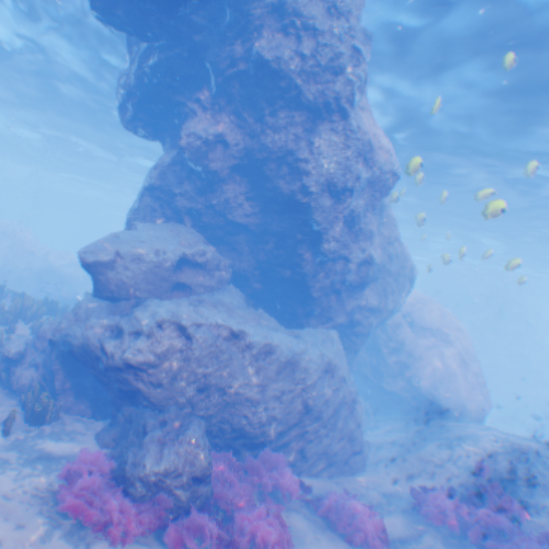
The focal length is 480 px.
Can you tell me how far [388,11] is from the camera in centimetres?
1342

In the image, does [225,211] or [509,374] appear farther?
[509,374]

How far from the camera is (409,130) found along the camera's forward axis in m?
21.2

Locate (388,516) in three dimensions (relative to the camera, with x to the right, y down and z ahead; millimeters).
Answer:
(2458, 5403, 12224)

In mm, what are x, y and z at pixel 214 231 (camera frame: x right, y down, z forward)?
(-1798, -1305, 13869)

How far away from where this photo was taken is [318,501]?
37.6 feet

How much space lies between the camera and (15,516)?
24.1 feet

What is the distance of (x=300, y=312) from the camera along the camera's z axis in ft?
47.4

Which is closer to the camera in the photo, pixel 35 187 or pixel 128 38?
pixel 128 38

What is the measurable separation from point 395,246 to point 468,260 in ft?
106

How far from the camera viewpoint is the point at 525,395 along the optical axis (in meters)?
42.9

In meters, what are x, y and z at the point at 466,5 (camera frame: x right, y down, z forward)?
(4.98, -7.14, 12.70)

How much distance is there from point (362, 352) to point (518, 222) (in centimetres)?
1658

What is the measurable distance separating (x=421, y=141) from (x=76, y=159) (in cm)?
3094

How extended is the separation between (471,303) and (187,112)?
41.3m

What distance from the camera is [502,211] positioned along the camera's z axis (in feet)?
40.1

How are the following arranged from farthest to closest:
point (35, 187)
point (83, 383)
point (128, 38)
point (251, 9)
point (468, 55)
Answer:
point (35, 187)
point (468, 55)
point (128, 38)
point (83, 383)
point (251, 9)

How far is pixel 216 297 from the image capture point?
12.4 meters

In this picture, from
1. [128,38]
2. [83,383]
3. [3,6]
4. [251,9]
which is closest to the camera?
[251,9]

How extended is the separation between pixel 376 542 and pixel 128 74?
12.8 m

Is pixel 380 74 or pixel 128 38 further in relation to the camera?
pixel 380 74

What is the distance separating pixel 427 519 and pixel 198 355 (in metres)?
6.50

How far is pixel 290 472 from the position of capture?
37.6 feet
